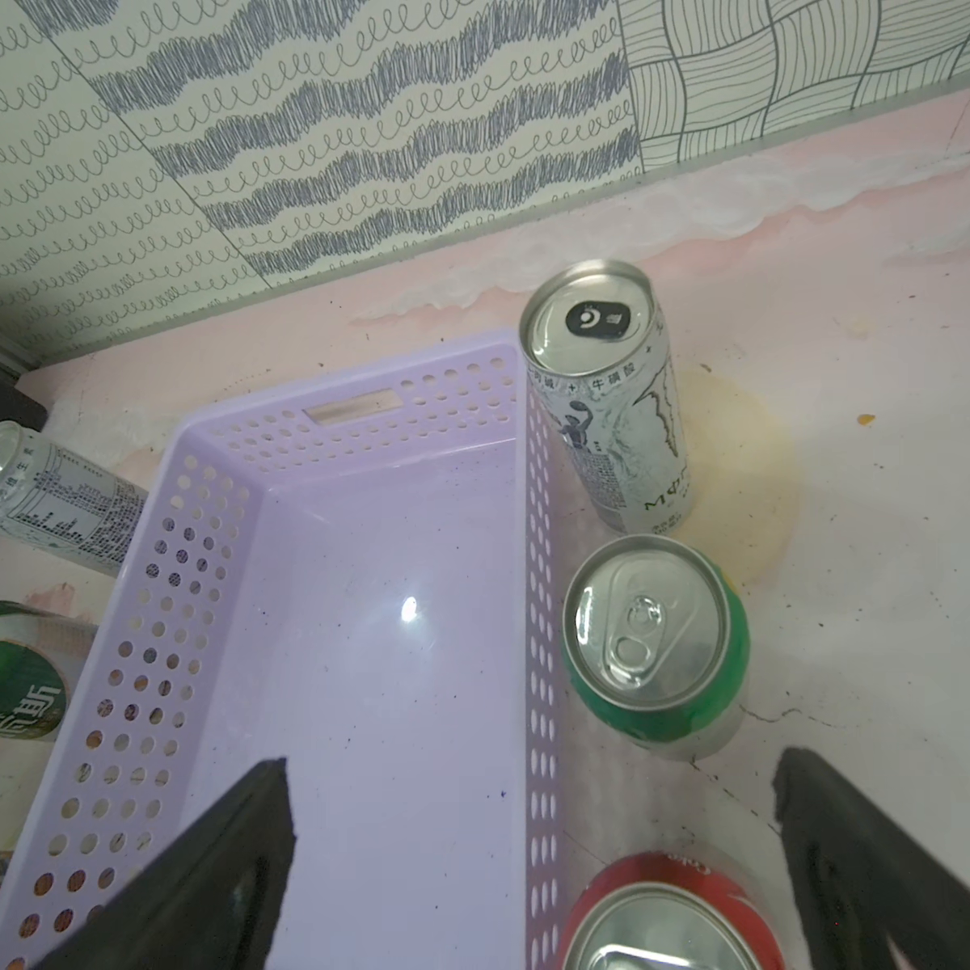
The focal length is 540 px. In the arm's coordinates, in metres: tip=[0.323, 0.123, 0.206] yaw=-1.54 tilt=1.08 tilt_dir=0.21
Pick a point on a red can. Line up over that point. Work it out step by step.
Red can: at (663, 911)
Spot straight below the gripper: (664, 833)
Gap right in the picture ≈ 0.010 m
Gap up in the picture ≈ -0.021 m
Picture right, in the arm's axes = (cos(yaw), sin(yaw)) = (cos(-1.54), sin(-1.54)) = (0.031, -1.000)
Picture up, in the arm's axes = (-sin(yaw), cos(yaw)) = (1.000, 0.031)
Move = gap right × picture right + gap up × picture up = 0.010 × (0.031, -1.000) + (-0.021) × (1.000, 0.031) = (-0.021, -0.011) m
Goal = tip + move = (0.323, 0.123) + (-0.021, -0.011) = (0.302, 0.112) m
Length of the move = √((-0.021)² + (-0.011)²) = 0.024 m
Lined up before the move (within 0.02 m)? 0.024 ≥ 0.02, so no
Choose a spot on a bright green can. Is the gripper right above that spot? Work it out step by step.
Bright green can: at (658, 644)
Spot straight below the gripper: (664, 833)
Gap right in the picture ≈ 0.018 m
Gap up in the picture ≈ 0.043 m
Picture right, in the arm's axes = (cos(yaw), sin(yaw)) = (cos(-1.54), sin(-1.54)) = (0.031, -1.000)
Picture up, in the arm's axes = (-sin(yaw), cos(yaw)) = (1.000, 0.031)
Move = gap right × picture right + gap up × picture up = 0.018 × (0.031, -1.000) + 0.043 × (1.000, 0.031) = (0.044, -0.017) m
Goal = tip + move = (0.323, 0.123) + (0.044, -0.017) = (0.367, 0.106) m
Length of the move = √(0.044² + (-0.017)²) = 0.047 m
Lined up (within 0.02 m)? 0.047 ≥ 0.02, so no
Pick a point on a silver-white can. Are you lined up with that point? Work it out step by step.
Silver-white can: at (593, 325)
Spot straight below the gripper: (664, 833)
Gap right in the picture ≈ 0.012 m, after correcting for the viewing angle (in raw pixels, the point is left of the landing spot)
Gap up in the picture ≈ 0.147 m
Picture right, in the arm's axes = (cos(yaw), sin(yaw)) = (cos(-1.54), sin(-1.54)) = (0.031, -1.000)
Picture up, in the arm's axes = (-sin(yaw), cos(yaw)) = (1.000, 0.031)
Move = gap right × picture right + gap up × picture up = 0.012 × (0.031, -1.000) + 0.147 × (1.000, 0.031) = (0.147, -0.007) m
Goal = tip + move = (0.323, 0.123) + (0.147, -0.007) = (0.470, 0.116) m
Length of the move = √(0.147² + (-0.007)²) = 0.147 m
Lined up (within 0.02 m)? 0.147 ≥ 0.02, so no
